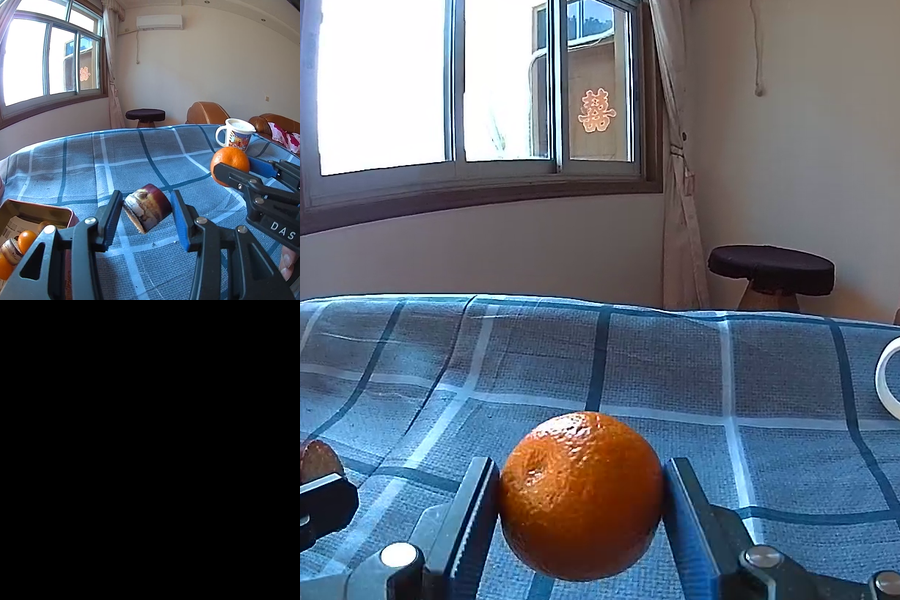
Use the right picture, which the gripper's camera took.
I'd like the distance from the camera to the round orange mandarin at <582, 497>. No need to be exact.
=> 100 mm
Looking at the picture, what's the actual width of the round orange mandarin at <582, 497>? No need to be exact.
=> 42 mm
